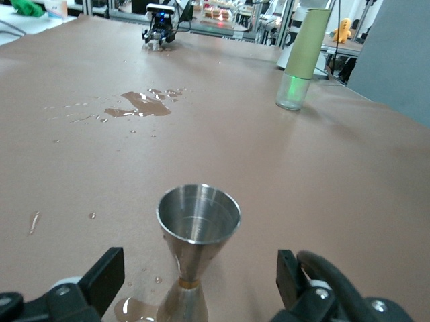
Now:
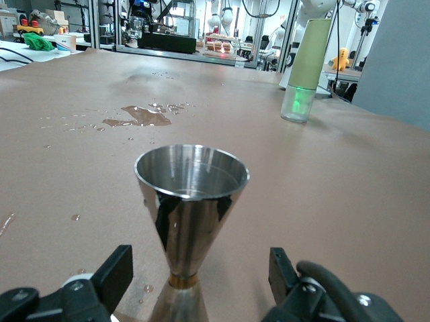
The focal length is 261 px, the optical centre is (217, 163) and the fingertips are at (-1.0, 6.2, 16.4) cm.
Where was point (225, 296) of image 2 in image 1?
[220, 286]
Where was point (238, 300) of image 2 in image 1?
[230, 289]
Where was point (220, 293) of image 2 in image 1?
[216, 283]
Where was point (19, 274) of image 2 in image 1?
[53, 268]
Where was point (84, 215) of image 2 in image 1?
[99, 213]
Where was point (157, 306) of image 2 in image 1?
[169, 299]
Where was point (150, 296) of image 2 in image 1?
[160, 286]
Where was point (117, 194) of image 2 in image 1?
[125, 193]
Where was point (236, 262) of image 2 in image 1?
[229, 256]
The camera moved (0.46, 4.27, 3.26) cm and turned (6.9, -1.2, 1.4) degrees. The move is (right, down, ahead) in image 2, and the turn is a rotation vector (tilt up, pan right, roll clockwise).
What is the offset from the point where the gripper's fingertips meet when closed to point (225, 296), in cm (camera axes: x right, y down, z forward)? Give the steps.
Match in image 1: (220, 286)
Lens distortion: small
With the camera's turn undone = (220, 286) rotated by (-6.9, 1.2, -1.4) degrees = (229, 327)
Parallax in y = 327 - 296 = 31 px
Pixels from centre = 327 - 163 = 164 px
Depth = (focal length * move down - pixels from centre * move ahead) / parallax = (261 * 4.27 - 164 * 3.26) / 31 = (1114.47 - 534.64) / 31 = 579.83 / 31 = 18.7 cm
Right of the camera = (x - centre x) * depth / focal length = (225 - 217) * 18.7 / 261 = 0.6 cm
Down from the camera = (y - centre y) * depth / focal length = (296 - 163) * 18.7 / 261 = 9.5 cm
From the fingertips = (right, down, depth) - fingertips = (0.6, 9.5, 18.7) - (-1.0, 6.2, 16.4) = (1.6, 3.3, 2.3) cm
Between the fingers? no
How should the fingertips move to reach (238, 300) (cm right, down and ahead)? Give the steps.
Match in image 1: (230, 289)
Lens distortion: small
With the camera's turn undone = (230, 289) rotated by (-6.9, 1.2, -1.4) degrees = (240, 330)
Parallax in y = 330 - 300 = 30 px
Pixels from centre = 330 - 163 = 167 px
Depth = (focal length * move down - pixels from centre * move ahead) / parallax = (261 * 4.27 - 167 * 3.26) / 30 = (1114.47 - 544.42) / 30 = 570.05 / 30 = 19.0 cm
Right of the camera = (x - centre x) * depth / focal length = (238 - 217) * 19.0 / 261 = 1.5 cm
Down from the camera = (y - centre y) * depth / focal length = (300 - 163) * 19.0 / 261 = 10.0 cm
From the fingertips = (right, down, depth) - fingertips = (1.5, 10.0, 19.0) - (-1.0, 6.2, 16.4) = (2.5, 3.8, 2.6) cm
Between the fingers? no
